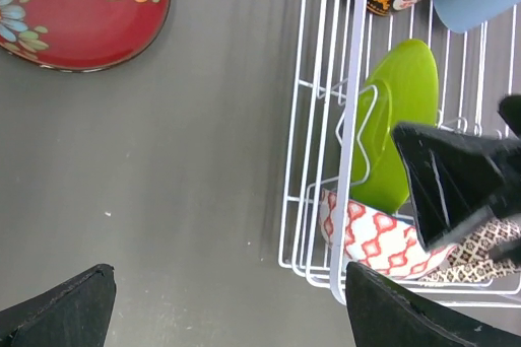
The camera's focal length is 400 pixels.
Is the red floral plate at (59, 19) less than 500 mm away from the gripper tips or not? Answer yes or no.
yes
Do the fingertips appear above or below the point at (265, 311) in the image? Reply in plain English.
The fingertips appear above the point at (265, 311) in the image.
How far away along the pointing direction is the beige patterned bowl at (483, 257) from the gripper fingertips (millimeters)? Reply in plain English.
The forward distance from the fingertips along the gripper's axis to the beige patterned bowl is 135 mm.
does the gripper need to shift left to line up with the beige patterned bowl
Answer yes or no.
no
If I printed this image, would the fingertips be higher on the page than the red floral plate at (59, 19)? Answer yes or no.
No.
